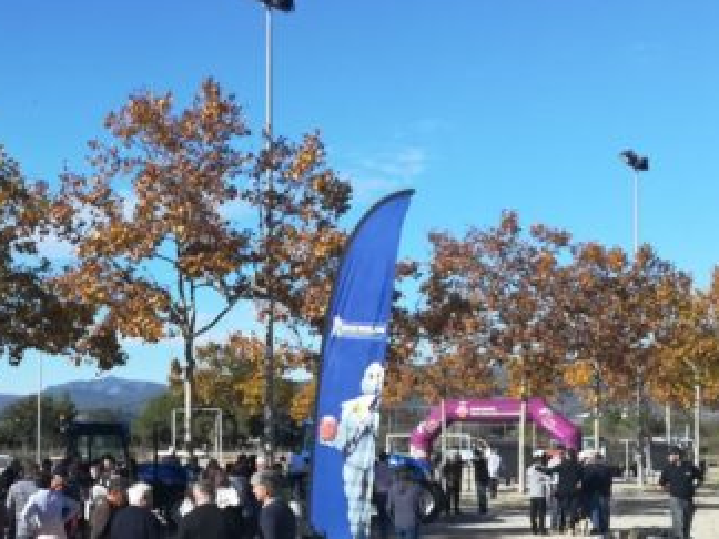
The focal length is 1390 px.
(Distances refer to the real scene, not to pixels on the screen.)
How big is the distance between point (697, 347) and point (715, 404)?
30.5 feet

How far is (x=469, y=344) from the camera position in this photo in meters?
42.9

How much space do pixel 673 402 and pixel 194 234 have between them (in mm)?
29277

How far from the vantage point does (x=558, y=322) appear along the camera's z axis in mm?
42754

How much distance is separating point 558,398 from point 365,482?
1462 inches

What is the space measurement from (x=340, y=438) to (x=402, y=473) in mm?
5771

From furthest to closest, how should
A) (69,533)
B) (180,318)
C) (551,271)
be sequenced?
(551,271), (180,318), (69,533)

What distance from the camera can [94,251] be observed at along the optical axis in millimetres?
26987

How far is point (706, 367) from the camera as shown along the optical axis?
158 feet

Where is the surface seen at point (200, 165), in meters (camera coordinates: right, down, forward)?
(-3.12, -2.05, 27.31)

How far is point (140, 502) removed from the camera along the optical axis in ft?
34.6

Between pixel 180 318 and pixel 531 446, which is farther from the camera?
pixel 531 446

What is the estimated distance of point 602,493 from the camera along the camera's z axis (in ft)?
80.6

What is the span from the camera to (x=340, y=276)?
1183cm

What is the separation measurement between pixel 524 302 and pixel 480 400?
16.3 ft

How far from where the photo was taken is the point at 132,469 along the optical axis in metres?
23.1

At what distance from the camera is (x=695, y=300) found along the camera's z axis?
4797cm

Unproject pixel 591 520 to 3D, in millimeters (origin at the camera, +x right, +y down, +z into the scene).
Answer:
(4179, 4587, 25936)

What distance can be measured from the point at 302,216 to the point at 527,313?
15777 millimetres

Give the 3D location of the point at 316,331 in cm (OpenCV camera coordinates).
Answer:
(-92, 131, 2944)

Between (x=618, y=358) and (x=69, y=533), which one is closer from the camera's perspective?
(x=69, y=533)

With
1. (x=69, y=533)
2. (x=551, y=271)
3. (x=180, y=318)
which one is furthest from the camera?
(x=551, y=271)
